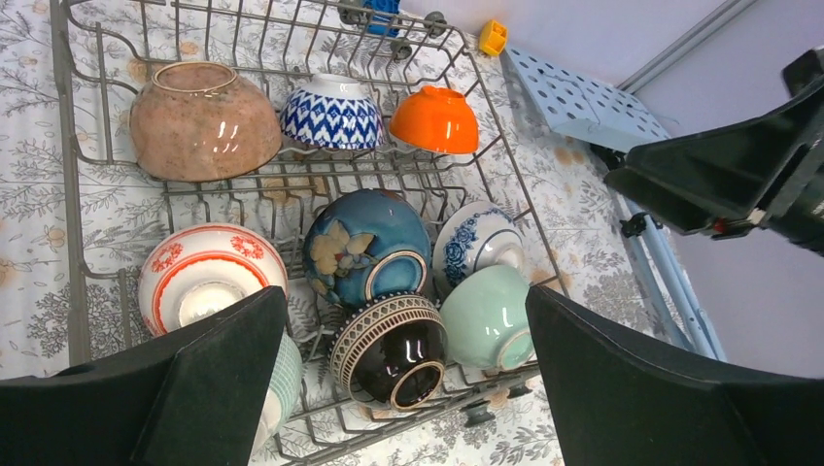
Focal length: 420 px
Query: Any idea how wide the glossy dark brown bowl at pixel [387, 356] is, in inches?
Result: 3.7 inches
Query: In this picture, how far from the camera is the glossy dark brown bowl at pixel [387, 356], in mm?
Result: 330 millimetres
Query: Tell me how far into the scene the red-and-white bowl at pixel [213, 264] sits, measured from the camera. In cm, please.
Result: 30.2 centimetres
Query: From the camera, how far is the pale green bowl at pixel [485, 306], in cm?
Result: 39.4 centimetres
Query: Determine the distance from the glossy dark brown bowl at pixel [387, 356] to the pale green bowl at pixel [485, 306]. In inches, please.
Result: 4.4 inches
